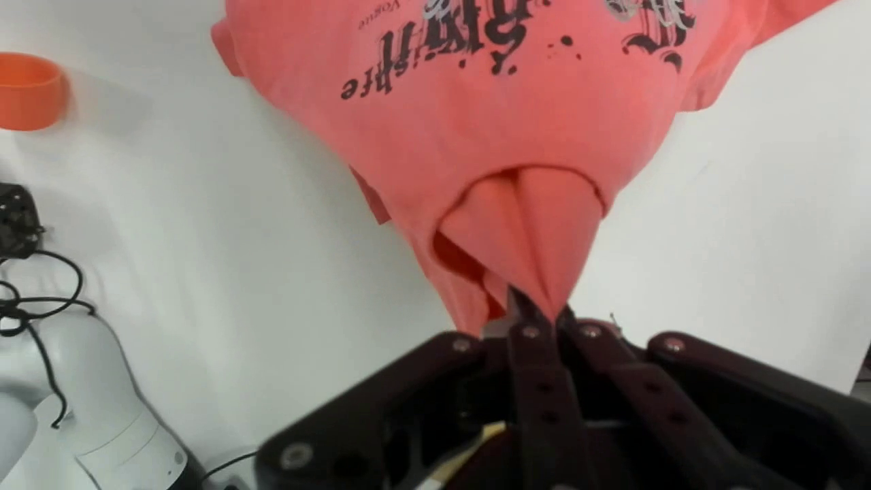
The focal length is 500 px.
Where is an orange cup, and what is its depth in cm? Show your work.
Position in the image: (30, 92)
Edge pixels: (36, 56), (36, 130)
Size in pixels = 130 - 56 = 74 px
True size ≈ 5.8 cm
Distance from the camera = focal length × true size / size in pixels = 500 × 5.8 / 74 = 39.2 cm
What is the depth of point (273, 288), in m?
0.472
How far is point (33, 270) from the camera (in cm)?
47.3
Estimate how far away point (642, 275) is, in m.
0.439
